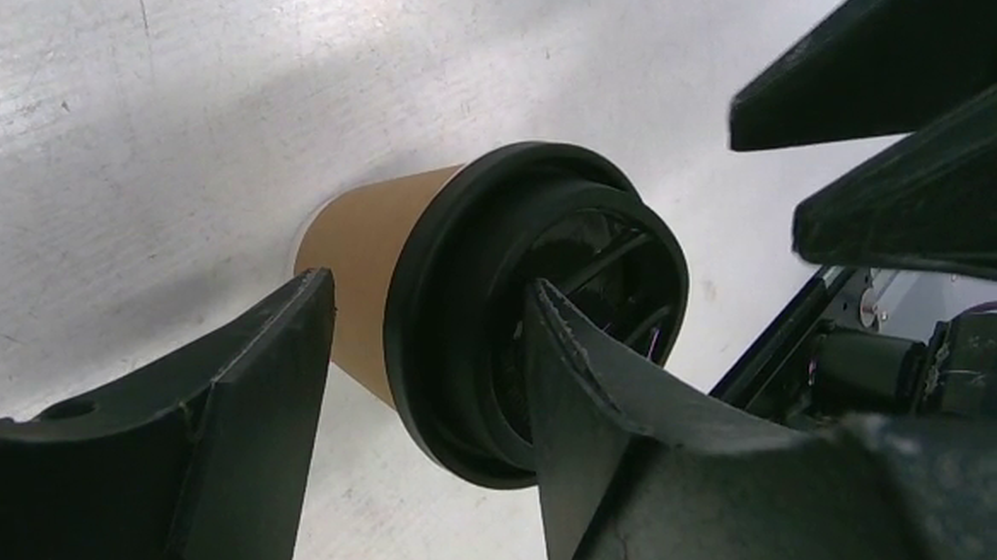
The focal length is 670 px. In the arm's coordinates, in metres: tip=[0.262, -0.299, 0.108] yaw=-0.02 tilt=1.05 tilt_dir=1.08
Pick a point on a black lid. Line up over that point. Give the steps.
Black lid: at (531, 212)
Spot straight below the gripper: (424, 289)
Error right in the picture ~ 0.022 m
Error up in the picture ~ 0.017 m
Picture right, in the arm's axes = (cos(yaw), sin(yaw)) = (cos(-0.02), sin(-0.02)) = (1.000, -0.020)
Picture up, in the arm's axes = (-sin(yaw), cos(yaw)) = (0.020, 1.000)
Move = error right * picture right + error up * picture up = 0.022 * (1.000, -0.020) + 0.017 * (0.020, 1.000) = (0.022, 0.017) m
Goal = tip + move = (0.262, -0.299) + (0.022, 0.017) = (0.284, -0.282) m
Length of the move = sqrt(0.022**2 + 0.017**2) = 0.028 m
Already lined up (within 0.02 m)? 0.028 >= 0.02, so no
